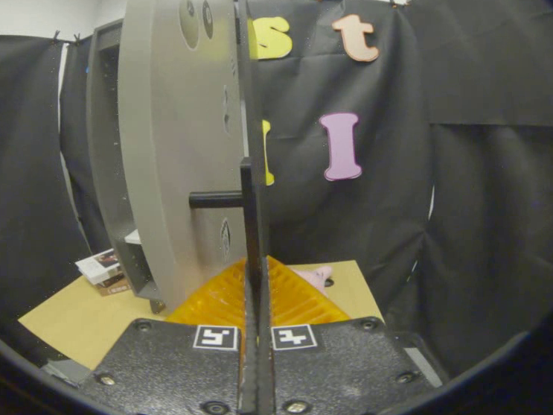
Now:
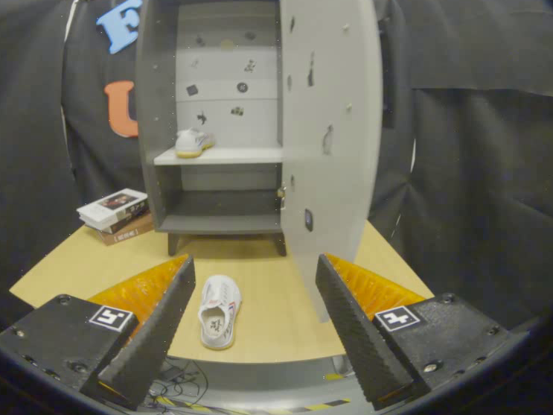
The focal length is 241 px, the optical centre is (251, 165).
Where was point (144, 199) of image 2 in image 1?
hidden
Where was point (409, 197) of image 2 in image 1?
[425, 246]
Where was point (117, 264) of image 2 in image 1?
[106, 318]
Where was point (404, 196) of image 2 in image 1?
[420, 245]
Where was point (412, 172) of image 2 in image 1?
[430, 220]
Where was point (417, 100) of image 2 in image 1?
[435, 137]
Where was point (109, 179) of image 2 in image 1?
hidden
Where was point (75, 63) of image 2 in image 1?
[71, 114]
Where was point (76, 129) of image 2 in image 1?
[78, 182]
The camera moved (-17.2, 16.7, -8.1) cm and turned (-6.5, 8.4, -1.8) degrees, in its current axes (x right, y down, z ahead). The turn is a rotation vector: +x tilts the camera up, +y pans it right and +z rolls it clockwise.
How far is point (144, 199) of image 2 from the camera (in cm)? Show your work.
Match in image 1: hidden, so can't triangulate
Depth by eye ≈ 82.4 cm
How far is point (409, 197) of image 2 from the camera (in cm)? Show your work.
Match in image 1: (425, 246)
Lens distortion: too large to triangulate
Depth by eye ≈ 109.7 cm
